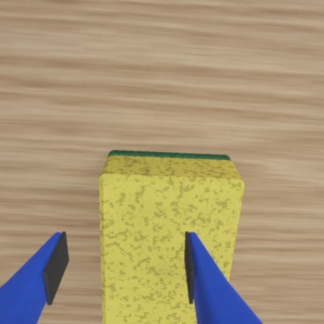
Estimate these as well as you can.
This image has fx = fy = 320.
the sponge at (156,227) or the spot at pixel (59,193) in front ... the sponge at (156,227)
the spot at pixel (65,190) observed depth ... 15.7 cm
the spot at pixel (231,5) compared to the spot at pixel (68,164), nearer ... the spot at pixel (231,5)
